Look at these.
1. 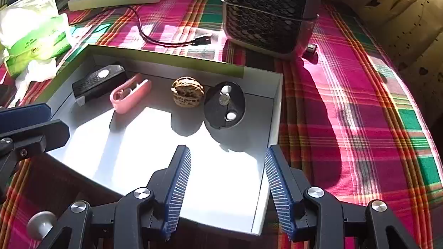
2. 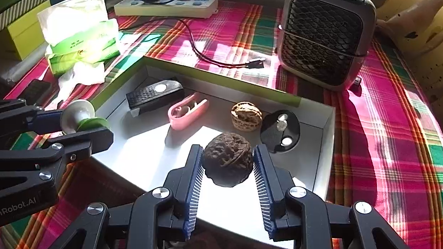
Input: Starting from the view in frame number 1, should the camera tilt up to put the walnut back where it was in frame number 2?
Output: yes
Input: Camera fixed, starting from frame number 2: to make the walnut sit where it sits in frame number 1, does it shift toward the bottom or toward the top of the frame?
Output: toward the top
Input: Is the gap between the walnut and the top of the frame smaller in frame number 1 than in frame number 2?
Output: yes
